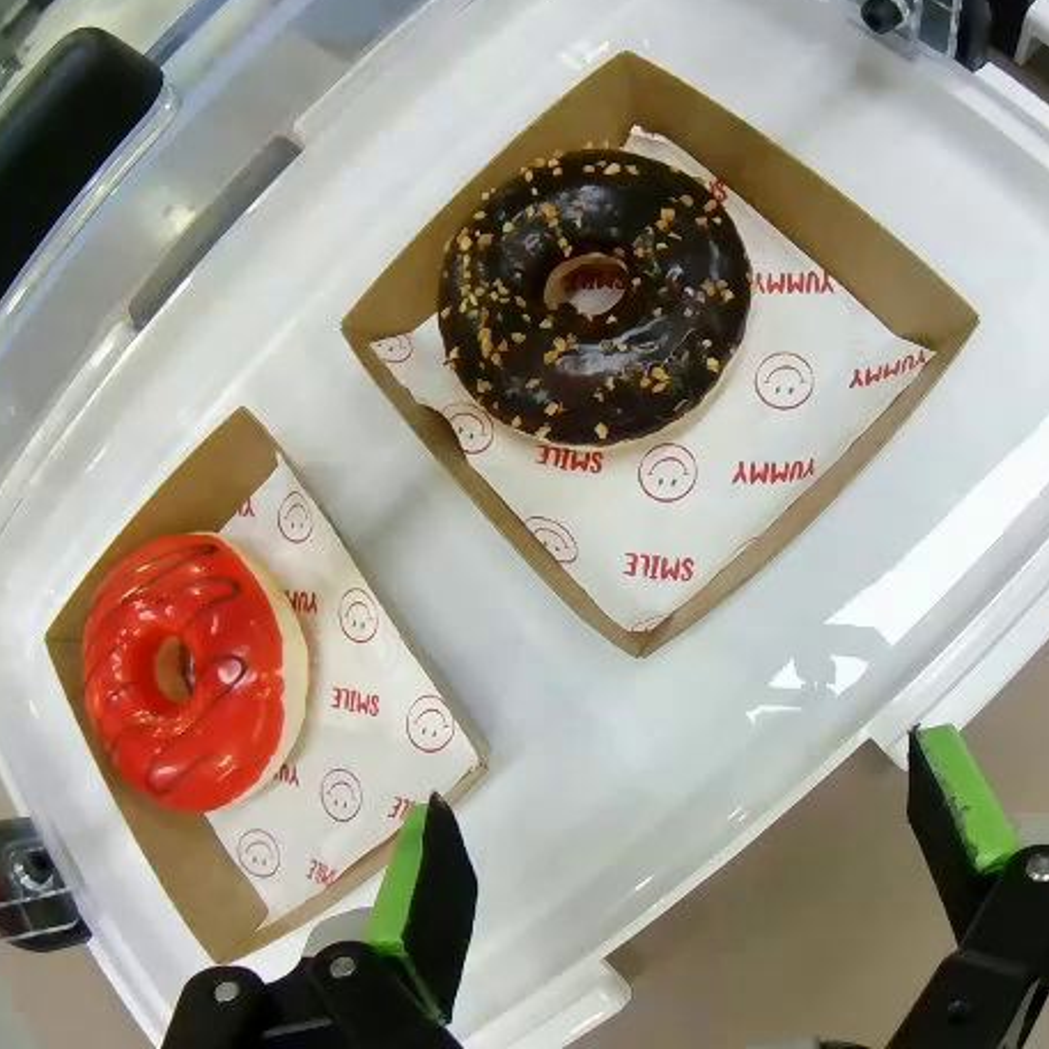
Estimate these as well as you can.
(1) Were the red-glazed donut located at [203, 751] and the chocolate donut located at [570, 377] swapped, would the camera then see the red-glazed donut located at [203, 751] to the left or right of the chocolate donut located at [570, 377]?
Solution: Right.
(2) If the hand sits mid-frame, which side of it, left or right, has more room to spare because of the red-glazed donut located at [203, 751]?
Solution: Right.
